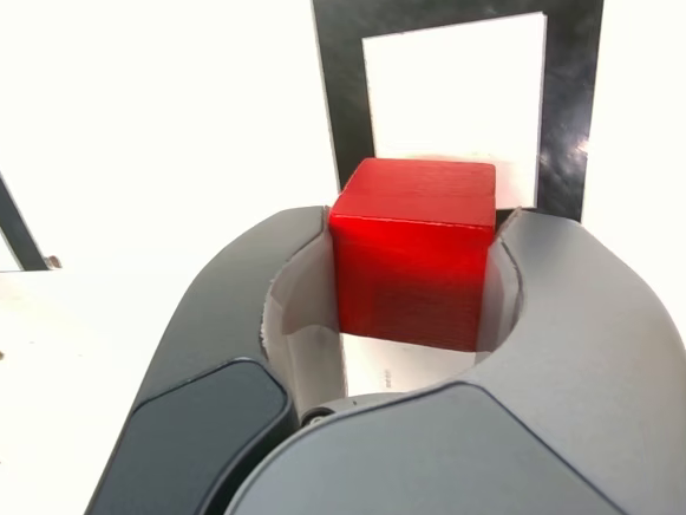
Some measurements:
Prompt: Check whether the distance from the camera to the point at 170,97 is below 10 inches.
Response: yes

Prompt: Need depth of the point at 143,323 from the camera. Reply in plain English.
Response: It's 10.1 inches away.

Prompt: Measure how far the point at 495,41 and the point at 170,97 are from each other. Reply in plain English.
Response: I'd say 5.1 inches.

Prompt: How far is the point at 476,10 away from the point at 145,454? Reply in plain English.
Response: About 6.4 inches apart.

